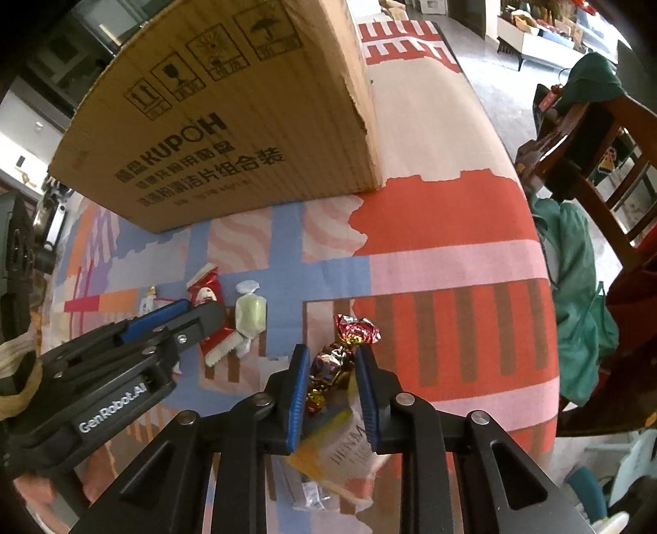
Question: How long would a straight line from the foil-wrapped candy at (333, 362) to the point at (345, 448) be? Use cm. Round it. Digits only.
Answer: 4

Question: Distance of the point at (345, 448) from the lens? Use cm. Round it. Digits only.
Answer: 10

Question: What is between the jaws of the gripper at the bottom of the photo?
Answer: Candy in a shiny red and gold wrapper

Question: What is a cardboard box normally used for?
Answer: Storing or shipping things

Question: Give the depth of the foil-wrapped candy at (333, 362) relative to the camera. Use cm. Round it. Digits only.
Answer: 11

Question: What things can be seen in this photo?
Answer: A cardboard box, several wrapped candies, a patterned tablecloth, a wooden chair with green fabric on it, and black gripper jaws.

